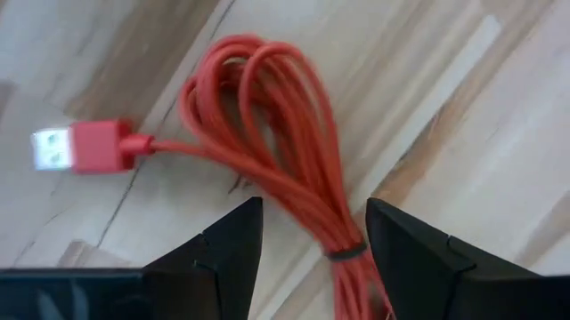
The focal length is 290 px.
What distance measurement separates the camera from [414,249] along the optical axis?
70 millimetres

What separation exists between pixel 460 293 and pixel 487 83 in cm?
9.6

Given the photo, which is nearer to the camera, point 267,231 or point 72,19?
point 72,19

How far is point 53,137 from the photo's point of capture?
84mm

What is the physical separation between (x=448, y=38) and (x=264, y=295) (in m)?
0.129

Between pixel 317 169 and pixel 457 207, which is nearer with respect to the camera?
pixel 317 169

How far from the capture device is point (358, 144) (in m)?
0.113

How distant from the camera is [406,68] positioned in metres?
0.105

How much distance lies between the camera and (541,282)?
39mm

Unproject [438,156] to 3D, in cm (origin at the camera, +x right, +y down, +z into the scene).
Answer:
(6.5, -0.3, 12.3)

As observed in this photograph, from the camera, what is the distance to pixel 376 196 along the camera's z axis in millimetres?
124

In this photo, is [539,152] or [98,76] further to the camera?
[539,152]

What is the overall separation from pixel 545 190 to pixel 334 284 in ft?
0.396

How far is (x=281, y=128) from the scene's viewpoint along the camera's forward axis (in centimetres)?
9.8

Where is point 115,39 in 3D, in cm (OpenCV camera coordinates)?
(-5.0, -3.6, 8.2)

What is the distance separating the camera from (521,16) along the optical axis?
0.108m

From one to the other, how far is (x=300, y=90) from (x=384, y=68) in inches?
1.32

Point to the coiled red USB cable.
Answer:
(277,133)
